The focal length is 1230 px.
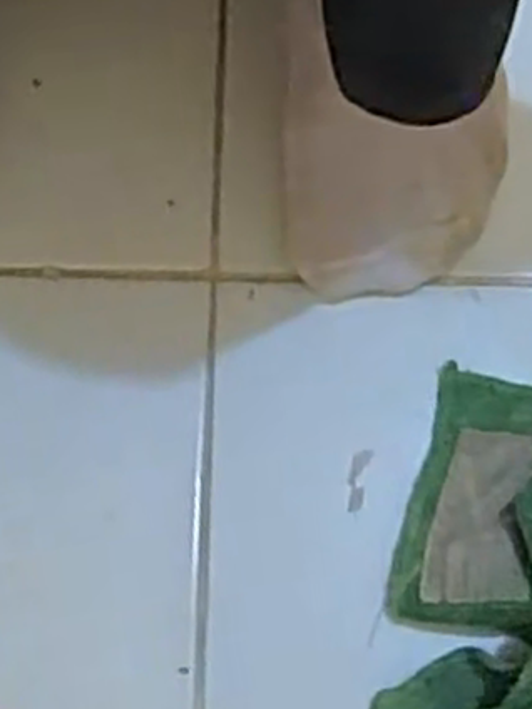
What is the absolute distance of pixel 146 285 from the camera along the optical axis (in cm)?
51.7

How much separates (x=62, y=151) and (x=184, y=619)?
0.20m

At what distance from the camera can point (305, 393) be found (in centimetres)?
49.8

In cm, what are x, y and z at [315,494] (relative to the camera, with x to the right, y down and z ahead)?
(2.0, 5.5, 48.5)

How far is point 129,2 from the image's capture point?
54.2cm

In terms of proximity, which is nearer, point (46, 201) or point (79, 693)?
point (79, 693)

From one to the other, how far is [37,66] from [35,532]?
0.20 metres

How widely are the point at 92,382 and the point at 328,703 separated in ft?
0.52

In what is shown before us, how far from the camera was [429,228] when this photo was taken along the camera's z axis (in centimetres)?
49.7

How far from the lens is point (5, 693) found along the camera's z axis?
0.47 m

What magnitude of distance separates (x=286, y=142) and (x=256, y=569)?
6.88 inches

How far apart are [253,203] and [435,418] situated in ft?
0.39

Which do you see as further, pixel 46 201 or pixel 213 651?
pixel 46 201

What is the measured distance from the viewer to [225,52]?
0.54m

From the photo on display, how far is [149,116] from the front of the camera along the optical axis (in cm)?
53.6

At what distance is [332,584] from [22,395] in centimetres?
14.5

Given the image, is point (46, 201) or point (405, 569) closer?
point (405, 569)

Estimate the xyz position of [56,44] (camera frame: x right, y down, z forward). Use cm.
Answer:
(-8.9, -13.3, 54.2)

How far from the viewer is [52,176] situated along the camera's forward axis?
532mm

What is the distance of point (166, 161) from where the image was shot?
531 mm

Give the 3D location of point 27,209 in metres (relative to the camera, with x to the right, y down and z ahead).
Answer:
(-0.099, -0.060, 0.527)
